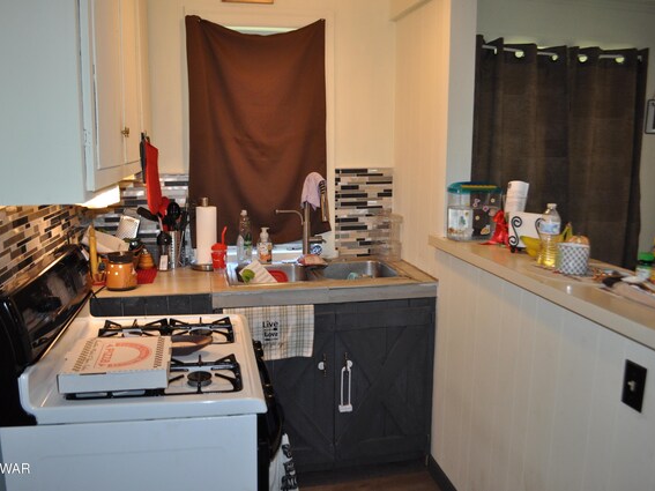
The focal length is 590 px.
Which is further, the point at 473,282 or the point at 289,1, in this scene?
the point at 289,1

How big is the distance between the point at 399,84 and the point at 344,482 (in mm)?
2097

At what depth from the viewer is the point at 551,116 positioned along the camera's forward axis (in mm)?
3310

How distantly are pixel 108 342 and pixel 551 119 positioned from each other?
8.67 feet

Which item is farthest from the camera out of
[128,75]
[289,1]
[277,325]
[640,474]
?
[289,1]

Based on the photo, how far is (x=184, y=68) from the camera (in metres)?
3.10

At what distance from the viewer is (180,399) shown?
1.52m

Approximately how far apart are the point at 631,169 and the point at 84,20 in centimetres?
311

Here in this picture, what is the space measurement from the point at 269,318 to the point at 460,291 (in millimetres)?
847

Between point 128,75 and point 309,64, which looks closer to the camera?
point 128,75

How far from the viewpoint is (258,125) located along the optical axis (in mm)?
3180

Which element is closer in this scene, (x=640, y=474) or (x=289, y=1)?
(x=640, y=474)

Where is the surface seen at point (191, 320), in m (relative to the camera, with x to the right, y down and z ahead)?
(-0.50, 0.28, 2.16)

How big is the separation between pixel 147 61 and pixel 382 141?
133 cm

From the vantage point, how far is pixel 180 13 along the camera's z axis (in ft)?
10.0

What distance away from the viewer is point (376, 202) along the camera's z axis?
341 centimetres

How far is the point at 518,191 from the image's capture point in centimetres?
245

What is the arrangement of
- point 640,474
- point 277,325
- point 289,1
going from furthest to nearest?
point 289,1, point 277,325, point 640,474

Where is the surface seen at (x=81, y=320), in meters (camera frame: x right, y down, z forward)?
(-0.86, 0.26, 2.06)

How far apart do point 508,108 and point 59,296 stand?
97.1 inches

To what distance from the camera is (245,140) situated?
3182 mm

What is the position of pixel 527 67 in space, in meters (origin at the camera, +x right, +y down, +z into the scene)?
(1.07, -0.96, 3.21)

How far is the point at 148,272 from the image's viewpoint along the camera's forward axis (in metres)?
2.83
